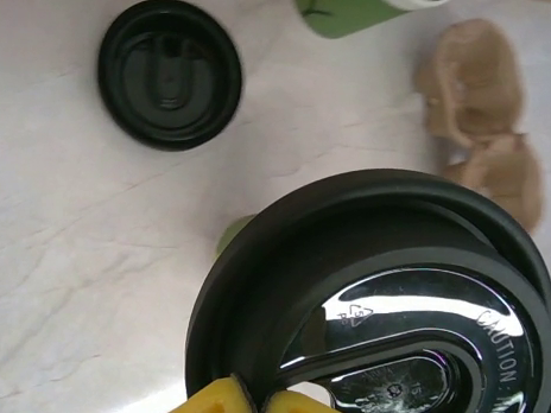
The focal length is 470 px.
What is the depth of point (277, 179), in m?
0.36
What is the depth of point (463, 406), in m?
0.10
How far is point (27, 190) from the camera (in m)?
0.28
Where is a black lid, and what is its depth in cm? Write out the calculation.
Location: (171, 82)
Opposite edges: (115, 21), (223, 128)
Apparent size = √((223 − 115)² + (128 − 21)²) = 152 px
Actual size ≈ 8.9 cm
Depth = focal length × actual size ÷ apparent size = 470 × 8.9 ÷ 152 = 27.5 cm
